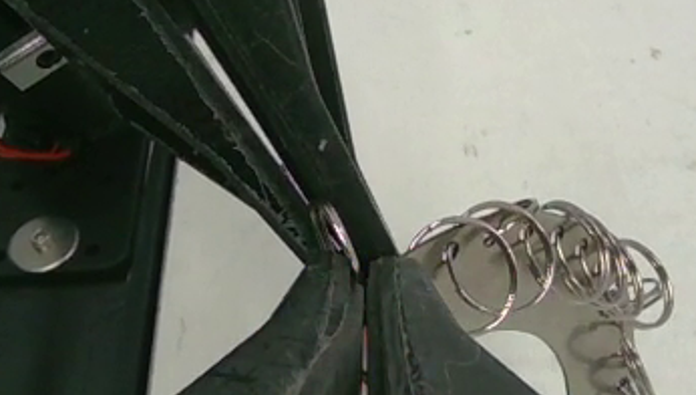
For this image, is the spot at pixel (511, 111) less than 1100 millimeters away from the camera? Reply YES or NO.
YES
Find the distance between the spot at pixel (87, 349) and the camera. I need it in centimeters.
about 35.2 centimeters
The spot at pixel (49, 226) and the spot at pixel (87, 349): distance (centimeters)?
about 6.4 centimeters
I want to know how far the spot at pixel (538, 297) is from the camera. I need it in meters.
about 0.181 meters
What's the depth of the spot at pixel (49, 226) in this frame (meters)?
about 0.385 meters
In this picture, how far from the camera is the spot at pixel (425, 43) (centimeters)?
about 46.5 centimeters
